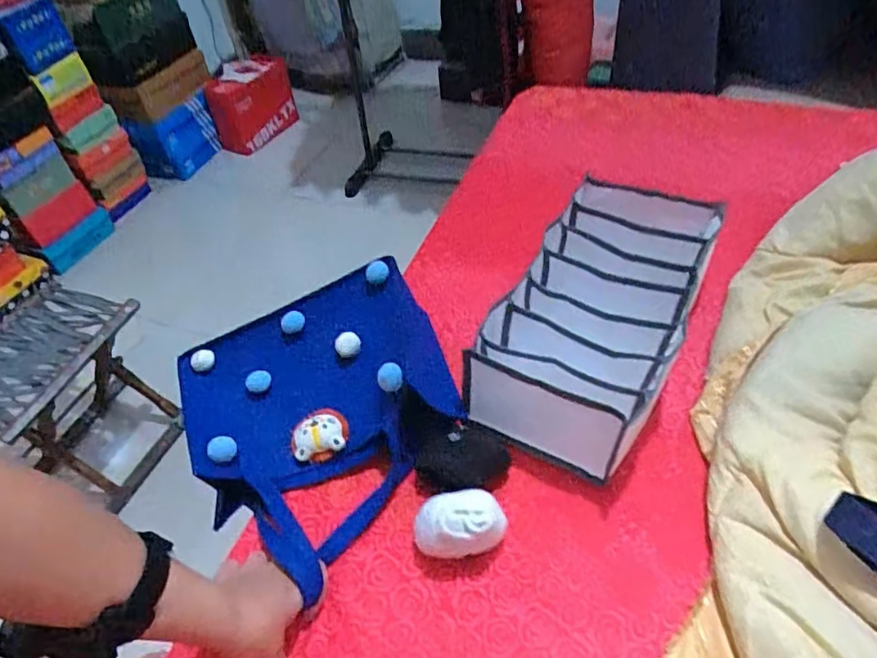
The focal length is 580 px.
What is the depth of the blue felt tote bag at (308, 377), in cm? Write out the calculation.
Opposite edges: (194, 477), (444, 356)
Physical span ≈ 29.9 cm
Apparent span = √((444 - 194)² + (477 - 356)²) = 278 px
Distance from the camera = focal length · physical span / apparent span = 580 · 29.9 / 278 = 62.4 cm
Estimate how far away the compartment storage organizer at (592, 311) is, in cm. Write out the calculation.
Opposite edges: (655, 190), (533, 452)
Physical span ≈ 33.0 cm
Apparent span = √((655 - 533)² + (452 - 190)²) = 289 px
Distance from the camera = focal length · physical span / apparent span = 580 · 33.0 / 289 = 66.2 cm
